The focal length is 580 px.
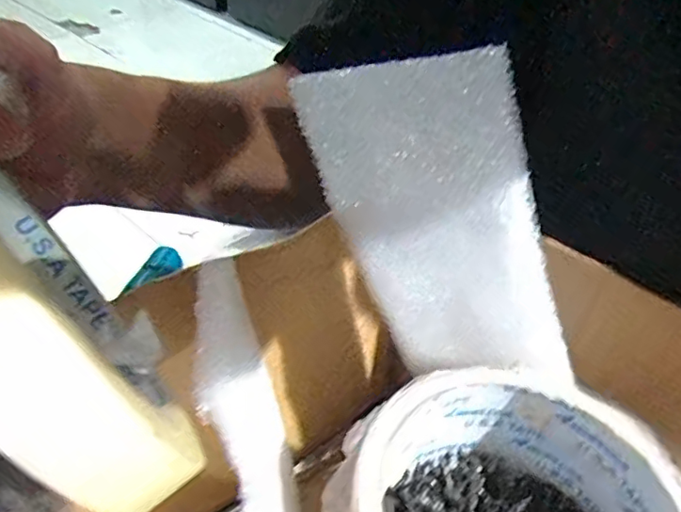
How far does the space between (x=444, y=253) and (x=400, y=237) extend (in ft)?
0.055

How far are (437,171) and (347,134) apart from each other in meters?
0.032

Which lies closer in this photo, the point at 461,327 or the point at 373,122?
the point at 373,122

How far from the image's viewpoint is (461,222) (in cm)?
16.5

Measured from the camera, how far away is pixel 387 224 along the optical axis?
189 mm

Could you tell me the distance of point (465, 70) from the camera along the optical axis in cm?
14.1

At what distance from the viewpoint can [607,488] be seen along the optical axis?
0.175m

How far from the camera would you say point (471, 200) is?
15.8cm

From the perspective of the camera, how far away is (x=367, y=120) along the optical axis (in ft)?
0.551

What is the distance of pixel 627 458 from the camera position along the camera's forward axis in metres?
0.166

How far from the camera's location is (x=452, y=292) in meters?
0.185

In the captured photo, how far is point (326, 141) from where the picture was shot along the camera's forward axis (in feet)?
0.609

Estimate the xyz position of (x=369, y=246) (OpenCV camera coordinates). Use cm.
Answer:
(1.0, -0.3, 20.2)

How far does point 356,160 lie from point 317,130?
17 millimetres

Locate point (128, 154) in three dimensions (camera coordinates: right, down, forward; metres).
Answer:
(-0.087, -0.041, 0.239)

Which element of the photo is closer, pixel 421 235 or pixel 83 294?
pixel 83 294

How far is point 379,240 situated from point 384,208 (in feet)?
0.049

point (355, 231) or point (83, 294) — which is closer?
point (83, 294)

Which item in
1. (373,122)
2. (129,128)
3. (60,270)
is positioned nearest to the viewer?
(60,270)

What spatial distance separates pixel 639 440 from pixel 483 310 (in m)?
0.055

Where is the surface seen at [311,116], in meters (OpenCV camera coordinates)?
(-0.009, -0.044, 0.183)

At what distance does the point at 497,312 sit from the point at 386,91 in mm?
73

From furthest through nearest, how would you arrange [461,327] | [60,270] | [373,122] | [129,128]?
[129,128]
[461,327]
[373,122]
[60,270]
